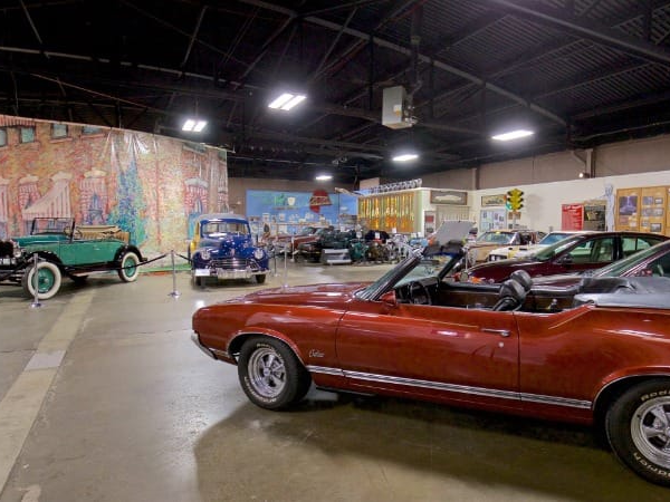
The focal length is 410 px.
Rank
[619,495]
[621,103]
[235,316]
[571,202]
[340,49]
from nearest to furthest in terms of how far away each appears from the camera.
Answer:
[619,495]
[235,316]
[340,49]
[621,103]
[571,202]

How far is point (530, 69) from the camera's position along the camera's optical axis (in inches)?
385

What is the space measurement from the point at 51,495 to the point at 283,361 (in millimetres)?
1458

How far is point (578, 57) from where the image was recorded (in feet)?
29.7

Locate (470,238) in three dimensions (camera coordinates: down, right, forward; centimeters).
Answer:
(-49, 515, 1501)

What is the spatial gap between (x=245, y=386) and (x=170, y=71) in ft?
31.2

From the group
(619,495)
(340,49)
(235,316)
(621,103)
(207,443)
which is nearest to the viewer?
(619,495)

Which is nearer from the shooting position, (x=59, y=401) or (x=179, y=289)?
(x=59, y=401)

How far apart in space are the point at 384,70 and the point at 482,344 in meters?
9.58

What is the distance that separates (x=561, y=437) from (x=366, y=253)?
13.3 meters

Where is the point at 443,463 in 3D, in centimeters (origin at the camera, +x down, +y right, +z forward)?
(127, 65, 238)

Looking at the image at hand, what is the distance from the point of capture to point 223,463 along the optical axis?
8.20 feet

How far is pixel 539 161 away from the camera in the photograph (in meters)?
18.4

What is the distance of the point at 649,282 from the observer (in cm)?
252

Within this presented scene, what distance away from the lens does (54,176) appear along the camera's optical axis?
445 inches

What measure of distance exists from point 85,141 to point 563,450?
1299 centimetres

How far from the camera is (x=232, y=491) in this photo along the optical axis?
7.27ft

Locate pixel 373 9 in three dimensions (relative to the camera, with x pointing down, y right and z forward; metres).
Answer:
(-4.60, 0.75, 7.67)

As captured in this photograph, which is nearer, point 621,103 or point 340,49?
point 340,49

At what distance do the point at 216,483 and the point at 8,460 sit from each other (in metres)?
1.37

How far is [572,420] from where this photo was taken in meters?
2.20

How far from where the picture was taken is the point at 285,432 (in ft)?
9.31

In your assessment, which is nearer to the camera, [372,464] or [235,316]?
[372,464]
